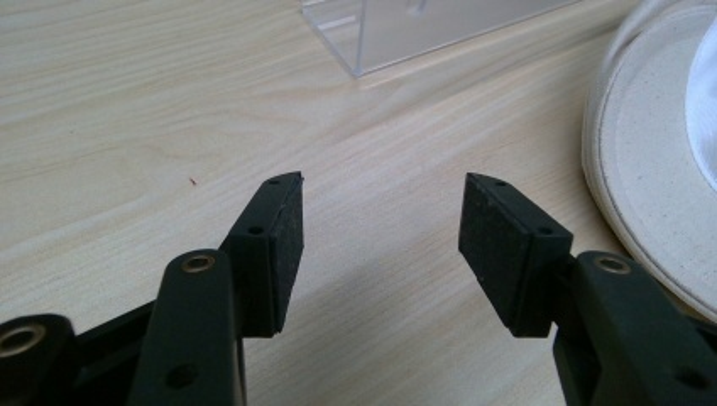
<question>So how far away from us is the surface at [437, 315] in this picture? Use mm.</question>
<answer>128 mm</answer>
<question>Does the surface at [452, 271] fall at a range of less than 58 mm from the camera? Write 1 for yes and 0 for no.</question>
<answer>0</answer>
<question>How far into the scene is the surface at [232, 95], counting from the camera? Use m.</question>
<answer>0.171 m</answer>
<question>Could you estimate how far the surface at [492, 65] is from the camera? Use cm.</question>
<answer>19.8 cm</answer>
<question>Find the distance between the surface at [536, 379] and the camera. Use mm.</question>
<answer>120 mm</answer>
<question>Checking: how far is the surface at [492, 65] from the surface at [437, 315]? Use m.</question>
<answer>0.141 m</answer>
